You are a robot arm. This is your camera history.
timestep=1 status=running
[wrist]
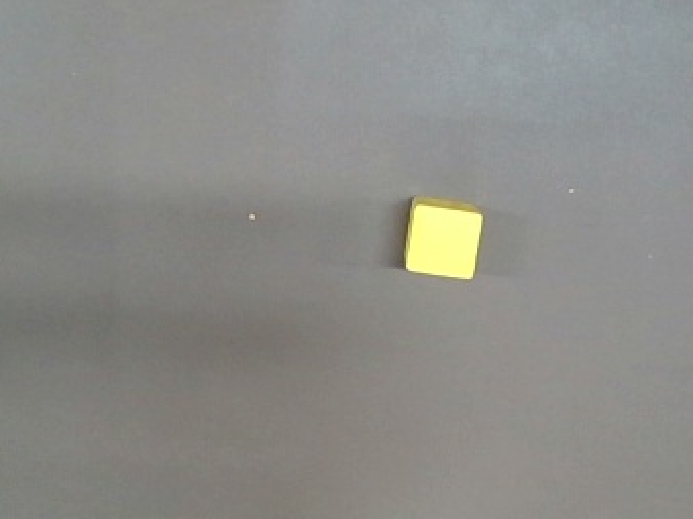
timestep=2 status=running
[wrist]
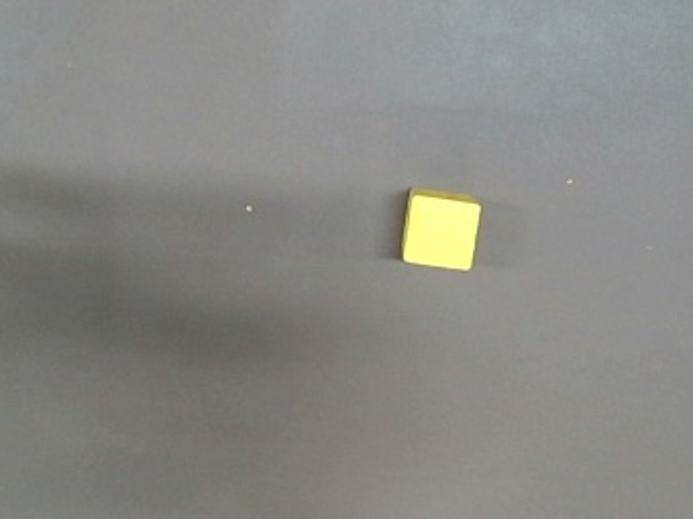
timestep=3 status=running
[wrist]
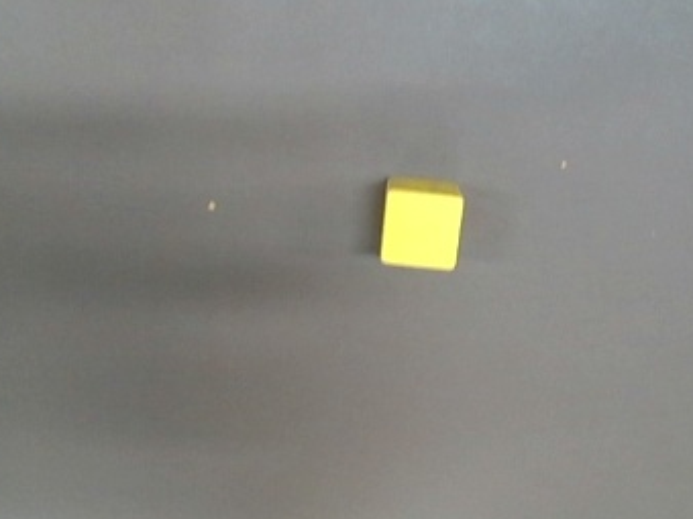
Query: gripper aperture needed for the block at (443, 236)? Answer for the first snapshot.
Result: 5.3 cm.
